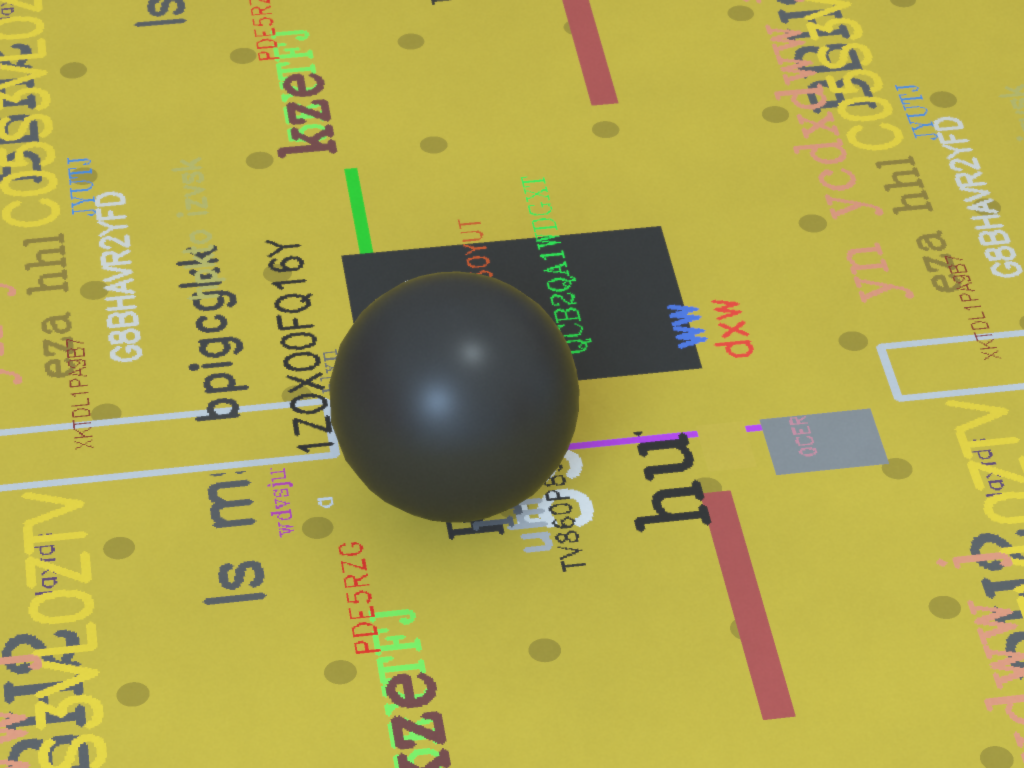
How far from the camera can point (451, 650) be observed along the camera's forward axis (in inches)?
22.18

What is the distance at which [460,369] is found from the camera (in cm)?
55.7

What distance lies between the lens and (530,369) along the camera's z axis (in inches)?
22.11

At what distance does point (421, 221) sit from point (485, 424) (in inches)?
3.82

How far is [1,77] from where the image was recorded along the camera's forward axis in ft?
2.23

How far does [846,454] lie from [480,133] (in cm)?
11.2

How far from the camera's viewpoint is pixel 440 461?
1.836 ft

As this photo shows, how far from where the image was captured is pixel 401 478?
22.20 inches

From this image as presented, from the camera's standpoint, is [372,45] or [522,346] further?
[372,45]

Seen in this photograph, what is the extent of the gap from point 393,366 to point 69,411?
76 millimetres

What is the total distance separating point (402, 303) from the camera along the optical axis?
0.57 m

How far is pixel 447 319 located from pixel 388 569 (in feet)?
0.15

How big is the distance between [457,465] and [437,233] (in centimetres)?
9.4

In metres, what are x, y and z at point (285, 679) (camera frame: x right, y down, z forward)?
(-0.037, 0.049, 0.558)

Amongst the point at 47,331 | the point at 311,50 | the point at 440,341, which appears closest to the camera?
the point at 440,341

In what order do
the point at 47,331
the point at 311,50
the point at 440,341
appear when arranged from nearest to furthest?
the point at 440,341
the point at 47,331
the point at 311,50

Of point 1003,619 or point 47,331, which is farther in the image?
point 47,331

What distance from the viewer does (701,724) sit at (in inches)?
21.72

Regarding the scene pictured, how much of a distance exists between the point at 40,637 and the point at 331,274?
4.10 inches

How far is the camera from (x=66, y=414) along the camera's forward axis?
605mm

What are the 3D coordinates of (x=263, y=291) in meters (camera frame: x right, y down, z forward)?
(-0.046, -0.017, 0.631)

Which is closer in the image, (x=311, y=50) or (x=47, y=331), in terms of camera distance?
(x=47, y=331)

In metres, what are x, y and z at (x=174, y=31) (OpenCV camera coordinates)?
(-0.069, -0.072, 0.691)
